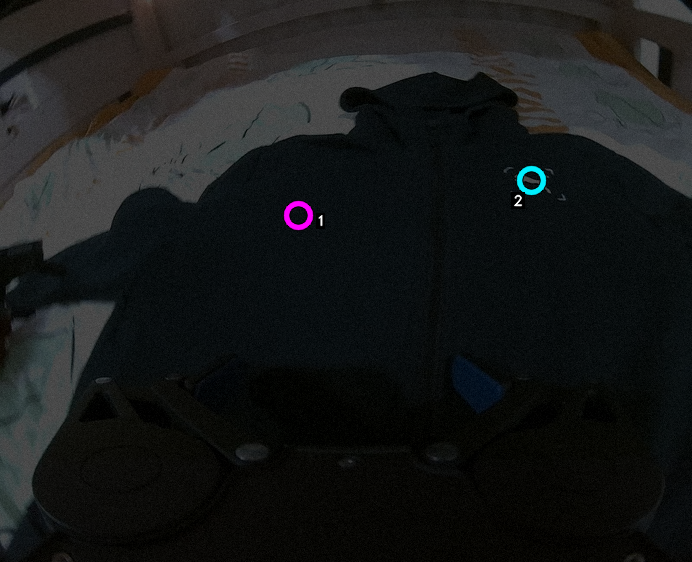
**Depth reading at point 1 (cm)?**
21.7 cm

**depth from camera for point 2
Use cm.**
21.3 cm

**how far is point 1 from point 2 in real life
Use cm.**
18.1 cm

